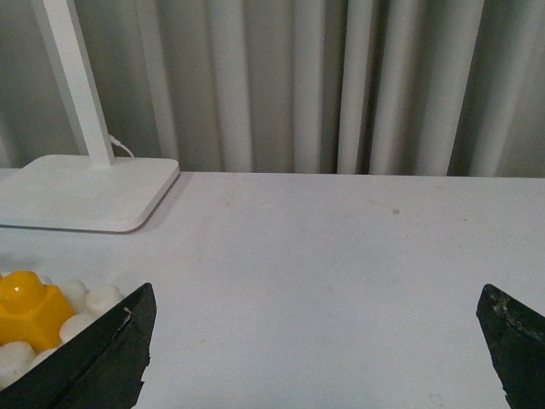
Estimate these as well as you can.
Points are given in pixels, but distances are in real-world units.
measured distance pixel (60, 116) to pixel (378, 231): 49 centimeters
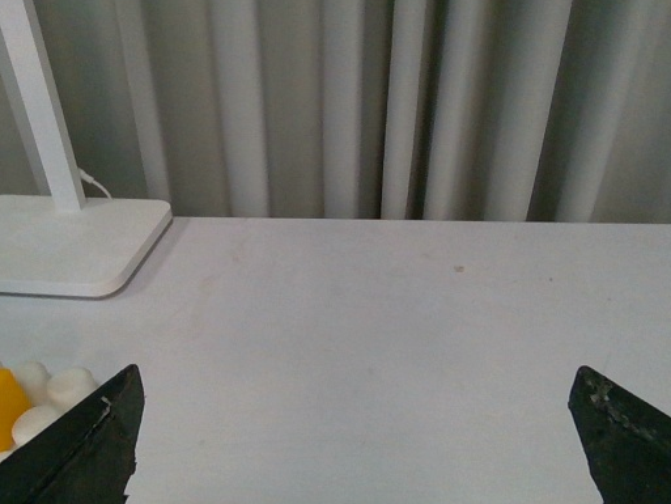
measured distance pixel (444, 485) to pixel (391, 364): 9 centimeters
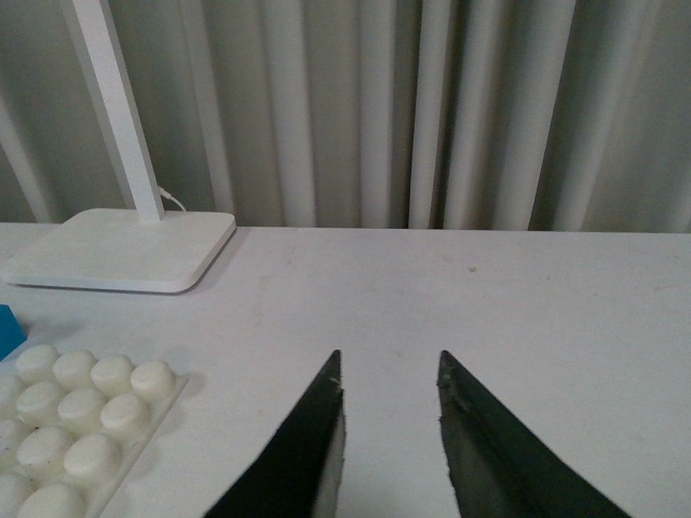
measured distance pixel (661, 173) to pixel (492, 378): 40 centimeters
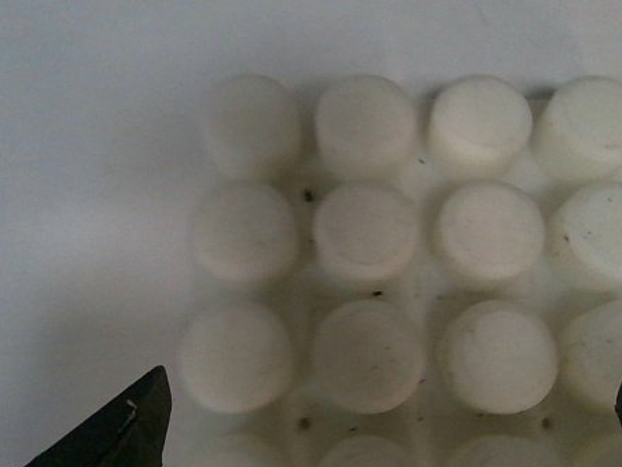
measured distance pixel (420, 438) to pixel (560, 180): 9 centimeters
